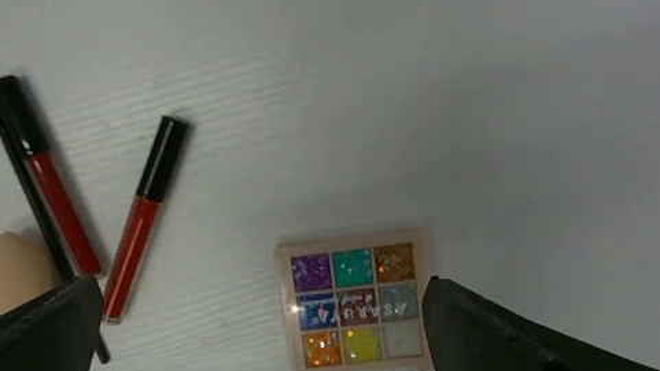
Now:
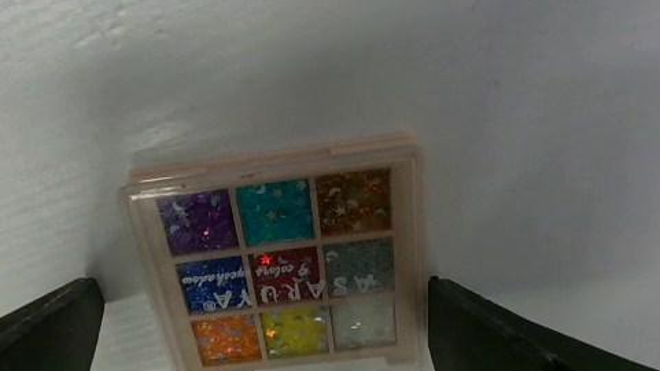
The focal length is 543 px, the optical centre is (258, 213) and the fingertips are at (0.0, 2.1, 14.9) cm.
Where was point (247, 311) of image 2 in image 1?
[334, 328]
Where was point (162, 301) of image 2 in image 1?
[287, 321]
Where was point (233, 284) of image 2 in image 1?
[328, 308]
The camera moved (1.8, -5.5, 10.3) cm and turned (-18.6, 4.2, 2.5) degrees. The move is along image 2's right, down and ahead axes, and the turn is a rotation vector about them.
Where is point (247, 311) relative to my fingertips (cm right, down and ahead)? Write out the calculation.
In image 1: (334, 328)
Lens distortion: small
Without the rotation = (334, 328) rotated by (18.6, -4.2, -2.5) degrees = (294, 147)
Disparity in y = 147 - 311 = -164 px
Pixels from centre = 147 - 213 = -66 px
Depth = (focal length * move down - pixels from centre * move ahead) / disparity = (543 * (-5.5) - (-66) * 10.3) / (-164) = (-2986.5 - (-679.8)) / (-164) = -2306.7 / (-164) = 14.1 cm
Right of the camera = (x - centre x) * depth / focal length = (247 - 258) * 14.1 / 543 = -0.3 cm
Down from the camera = (y - centre y) * depth / focal length = (311 - 213) * 14.1 / 543 = 2.5 cm
From the fingertips = (right, down, depth) - fingertips = (-0.3, 2.5, 14.1) - (0.0, 2.1, 14.9) = (-0.3, 0.4, -0.8) cm
Between the fingers? yes
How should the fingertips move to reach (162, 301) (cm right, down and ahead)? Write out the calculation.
In image 1: (287, 321)
Lens distortion: small
Without the rotation = (287, 321) rotated by (18.6, -4.2, -2.5) degrees = (248, 142)
Disparity in y = 142 - 301 = -159 px
Pixels from centre = 142 - 213 = -71 px
Depth = (focal length * move down - pixels from centre * move ahead) / disparity = (543 * (-5.5) - (-71) * 10.3) / (-159) = (-2986.5 - (-731.3)) / (-159) = -2255.2 / (-159) = 14.2 cm
Right of the camera = (x - centre x) * depth / focal length = (162 - 258) * 14.2 / 543 = -2.5 cm
Down from the camera = (y - centre y) * depth / focal length = (301 - 213) * 14.2 / 543 = 2.3 cm
From the fingertips = (right, down, depth) - fingertips = (-2.5, 2.3, 14.2) - (0.0, 2.1, 14.9) = (-2.5, 0.2, -0.7) cm
Between the fingers? maybe
